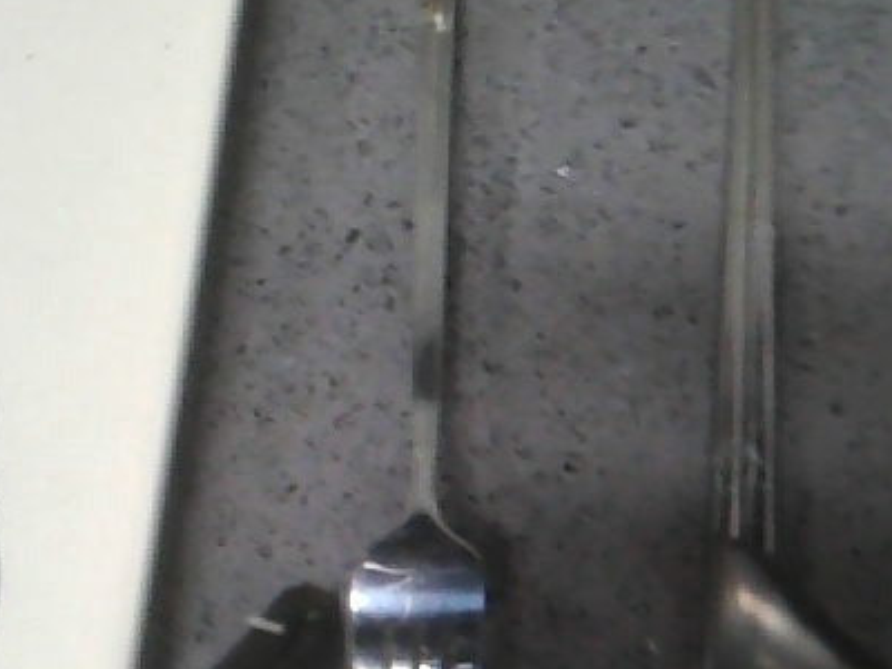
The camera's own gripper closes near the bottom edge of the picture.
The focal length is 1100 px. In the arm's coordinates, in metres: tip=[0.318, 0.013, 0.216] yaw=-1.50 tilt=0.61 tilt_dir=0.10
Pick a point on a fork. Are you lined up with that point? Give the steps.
Fork: pixel (420, 585)
Spot straight below the gripper: (551, 651)
Offset right in the picture ≈ -0.023 m
Offset up in the picture ≈ 0.012 m
Picture right, in the arm's axes = (cos(yaw), sin(yaw)) = (cos(-1.50), sin(-1.50)) = (0.071, -0.997)
Picture up, in the arm's axes = (-sin(yaw), cos(yaw)) = (0.997, 0.071)
Move = offset right · picture right + offset up · picture up = -0.023 · (0.071, -0.997) + 0.012 · (0.997, 0.071) = (0.010, 0.024) m
Goal = tip + move = (0.318, 0.013) + (0.010, 0.024) = (0.328, 0.037) m
Distance to move = √(0.010² + 0.024²) = 0.026 m
Lined up (within 0.02 m)? 0.026 ≥ 0.02, so no
